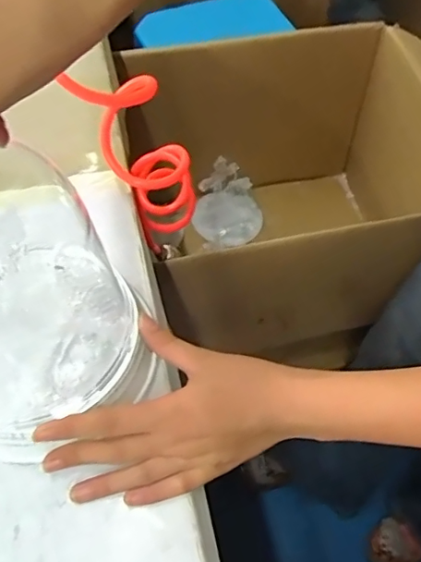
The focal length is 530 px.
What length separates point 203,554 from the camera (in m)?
0.311

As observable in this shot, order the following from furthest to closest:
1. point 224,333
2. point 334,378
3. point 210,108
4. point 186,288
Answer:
point 210,108, point 224,333, point 186,288, point 334,378

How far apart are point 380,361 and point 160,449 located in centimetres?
44.5

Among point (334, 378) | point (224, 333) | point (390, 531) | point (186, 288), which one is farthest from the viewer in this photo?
point (390, 531)

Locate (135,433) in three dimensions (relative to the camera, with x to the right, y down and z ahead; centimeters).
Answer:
(-4.5, 9.3, 32.0)

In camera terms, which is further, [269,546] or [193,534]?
[269,546]

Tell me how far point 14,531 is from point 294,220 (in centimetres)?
79.2

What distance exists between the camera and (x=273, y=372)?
31.6cm

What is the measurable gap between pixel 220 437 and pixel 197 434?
0.047 ft

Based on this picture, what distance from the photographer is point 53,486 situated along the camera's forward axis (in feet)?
1.101

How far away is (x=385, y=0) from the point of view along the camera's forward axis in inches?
59.37

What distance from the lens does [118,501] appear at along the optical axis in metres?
0.329

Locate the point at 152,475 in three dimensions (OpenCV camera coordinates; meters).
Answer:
(-0.036, 0.120, 0.325)

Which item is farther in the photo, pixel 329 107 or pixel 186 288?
pixel 329 107

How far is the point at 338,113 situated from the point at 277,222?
21.7cm

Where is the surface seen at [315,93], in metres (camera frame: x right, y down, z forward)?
(0.172, -0.305, 0.881)

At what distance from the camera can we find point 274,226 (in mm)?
1003

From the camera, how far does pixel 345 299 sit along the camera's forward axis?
0.678m

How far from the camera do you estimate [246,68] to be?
80.3cm

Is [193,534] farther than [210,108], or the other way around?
[210,108]

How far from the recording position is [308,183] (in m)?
1.042

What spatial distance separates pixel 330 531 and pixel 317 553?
4.6 centimetres

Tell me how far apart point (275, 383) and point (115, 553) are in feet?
0.460
